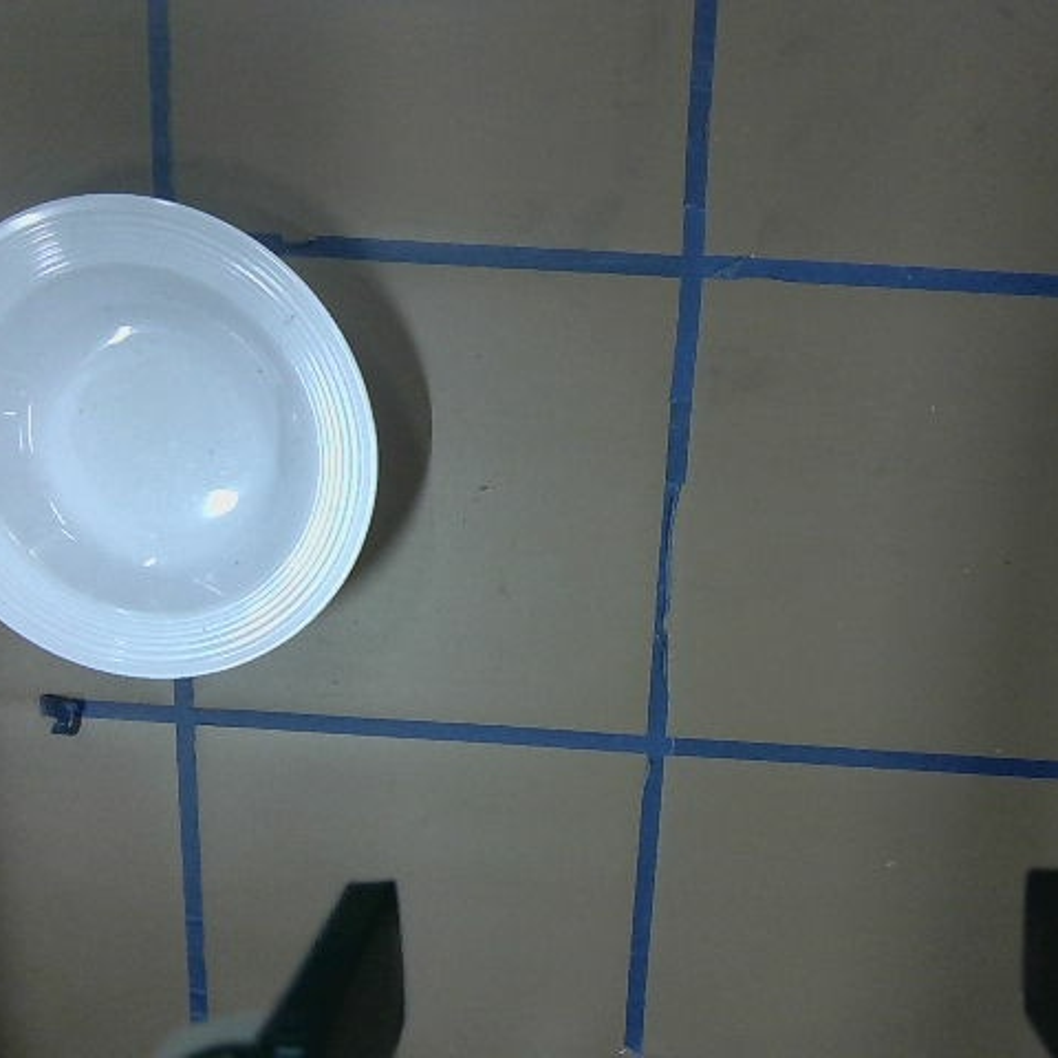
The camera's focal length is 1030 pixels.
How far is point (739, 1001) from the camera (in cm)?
56.1
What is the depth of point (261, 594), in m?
0.491
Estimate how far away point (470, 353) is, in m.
0.487
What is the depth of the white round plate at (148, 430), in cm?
47.8
